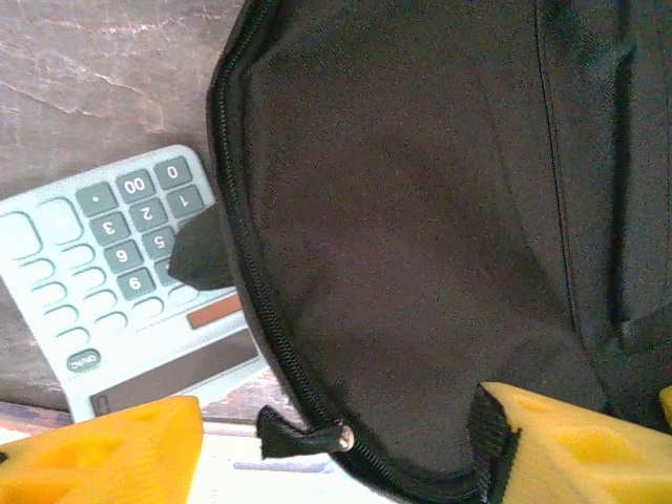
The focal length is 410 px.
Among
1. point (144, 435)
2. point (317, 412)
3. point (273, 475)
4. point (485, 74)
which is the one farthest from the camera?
point (273, 475)

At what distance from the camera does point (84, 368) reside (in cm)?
23.3

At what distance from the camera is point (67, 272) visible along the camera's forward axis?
0.226 meters

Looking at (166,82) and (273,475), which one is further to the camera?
(273,475)

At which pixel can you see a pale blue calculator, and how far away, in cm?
(116, 282), 23.4 cm

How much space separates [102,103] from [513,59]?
0.829ft

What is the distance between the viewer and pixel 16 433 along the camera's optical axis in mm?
232

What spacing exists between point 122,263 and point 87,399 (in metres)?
0.081

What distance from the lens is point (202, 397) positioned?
24.3 centimetres

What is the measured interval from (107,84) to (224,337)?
16.0cm

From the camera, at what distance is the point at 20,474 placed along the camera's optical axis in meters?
0.060

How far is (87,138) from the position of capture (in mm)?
230

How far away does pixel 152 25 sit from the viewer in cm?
22.7

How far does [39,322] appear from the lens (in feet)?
0.737

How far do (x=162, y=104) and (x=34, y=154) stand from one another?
0.074 metres

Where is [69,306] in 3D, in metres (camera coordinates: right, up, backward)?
(-0.145, -0.030, -0.228)

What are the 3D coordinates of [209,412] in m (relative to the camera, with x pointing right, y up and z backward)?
(-0.087, -0.114, -0.294)

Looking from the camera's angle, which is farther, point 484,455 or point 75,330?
point 75,330
